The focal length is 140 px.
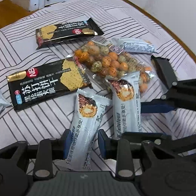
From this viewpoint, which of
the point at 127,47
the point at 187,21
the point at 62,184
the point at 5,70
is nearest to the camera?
the point at 62,184

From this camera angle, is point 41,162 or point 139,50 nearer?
point 41,162

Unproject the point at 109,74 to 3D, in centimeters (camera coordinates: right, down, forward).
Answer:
(1.8, -3.8, 22.3)

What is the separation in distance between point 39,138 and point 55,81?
0.083 m

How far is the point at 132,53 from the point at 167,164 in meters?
0.263

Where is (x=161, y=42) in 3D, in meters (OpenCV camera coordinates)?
(0.183, -0.155, 0.353)

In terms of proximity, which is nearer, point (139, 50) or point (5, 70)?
point (5, 70)

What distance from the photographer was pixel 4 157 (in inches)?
2.69

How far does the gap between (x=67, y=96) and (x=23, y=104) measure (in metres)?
0.065

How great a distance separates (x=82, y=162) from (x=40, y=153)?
8.9 cm

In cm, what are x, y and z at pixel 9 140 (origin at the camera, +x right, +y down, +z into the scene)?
(-11.6, 5.7, 15.4)

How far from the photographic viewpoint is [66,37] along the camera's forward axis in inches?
9.55

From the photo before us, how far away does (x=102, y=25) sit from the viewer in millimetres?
312

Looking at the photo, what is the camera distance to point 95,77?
0.753 feet

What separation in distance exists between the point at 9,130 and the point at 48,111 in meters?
0.061

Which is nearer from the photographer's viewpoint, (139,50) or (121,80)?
(121,80)

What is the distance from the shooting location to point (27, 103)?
17.1cm

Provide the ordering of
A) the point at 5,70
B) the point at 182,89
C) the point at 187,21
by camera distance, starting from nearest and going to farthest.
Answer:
1. the point at 182,89
2. the point at 5,70
3. the point at 187,21

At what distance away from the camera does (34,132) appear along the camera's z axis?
16.8 centimetres

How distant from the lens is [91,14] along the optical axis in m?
0.327

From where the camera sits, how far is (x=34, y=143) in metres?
0.162

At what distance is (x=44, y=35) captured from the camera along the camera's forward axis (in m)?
0.237

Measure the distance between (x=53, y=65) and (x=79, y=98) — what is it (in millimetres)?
72
